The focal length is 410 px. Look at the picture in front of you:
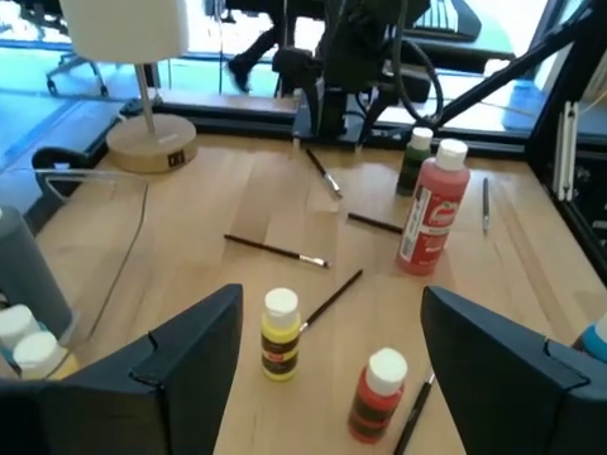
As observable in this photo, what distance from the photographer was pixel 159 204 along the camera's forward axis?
0.571 meters

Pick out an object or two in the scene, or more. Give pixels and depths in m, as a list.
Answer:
- yellow bottle (280, 335): 0.335 m

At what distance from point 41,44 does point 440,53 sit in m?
3.532

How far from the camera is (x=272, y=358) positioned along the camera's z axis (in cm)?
35.7

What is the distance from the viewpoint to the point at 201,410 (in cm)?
7.5

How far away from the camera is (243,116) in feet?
2.491

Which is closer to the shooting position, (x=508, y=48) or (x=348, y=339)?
(x=348, y=339)

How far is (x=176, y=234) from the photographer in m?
0.527

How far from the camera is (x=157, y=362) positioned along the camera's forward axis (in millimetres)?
63

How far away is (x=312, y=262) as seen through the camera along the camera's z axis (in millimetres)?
501

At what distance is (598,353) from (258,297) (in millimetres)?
321

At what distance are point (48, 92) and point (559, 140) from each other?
3.115 meters

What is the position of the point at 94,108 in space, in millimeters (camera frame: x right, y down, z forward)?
(-1364, -777, 2622)

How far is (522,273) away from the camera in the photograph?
51.2cm

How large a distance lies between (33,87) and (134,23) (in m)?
2.936

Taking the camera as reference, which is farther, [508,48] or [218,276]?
[508,48]

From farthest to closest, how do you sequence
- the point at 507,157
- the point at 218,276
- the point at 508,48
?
1. the point at 508,48
2. the point at 507,157
3. the point at 218,276

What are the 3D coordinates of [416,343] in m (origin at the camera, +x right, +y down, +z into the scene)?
(0.116, 0.120, 0.423)
